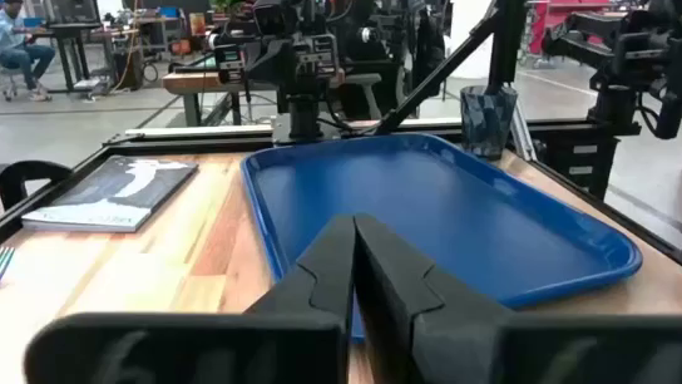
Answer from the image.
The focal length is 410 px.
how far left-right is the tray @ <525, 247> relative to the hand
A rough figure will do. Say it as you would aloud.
right twenty-one centimetres
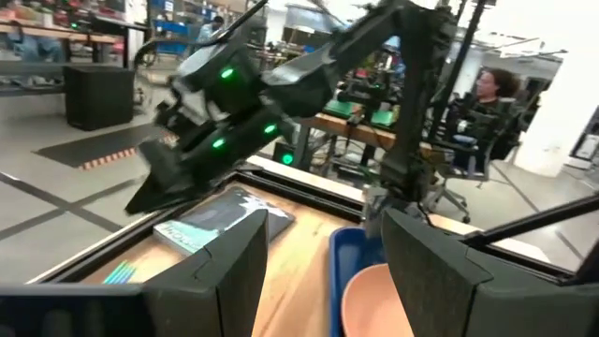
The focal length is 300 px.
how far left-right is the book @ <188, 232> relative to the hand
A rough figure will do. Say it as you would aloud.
left nineteen centimetres
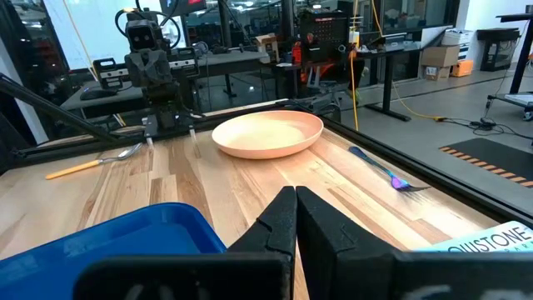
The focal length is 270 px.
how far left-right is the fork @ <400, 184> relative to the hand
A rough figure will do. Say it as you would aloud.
right nineteen centimetres
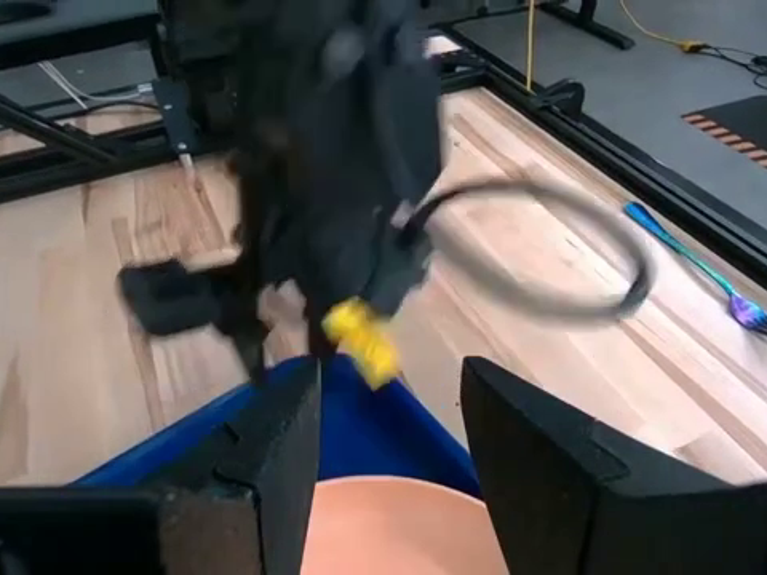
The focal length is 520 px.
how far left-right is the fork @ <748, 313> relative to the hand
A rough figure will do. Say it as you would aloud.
right thirty-one centimetres
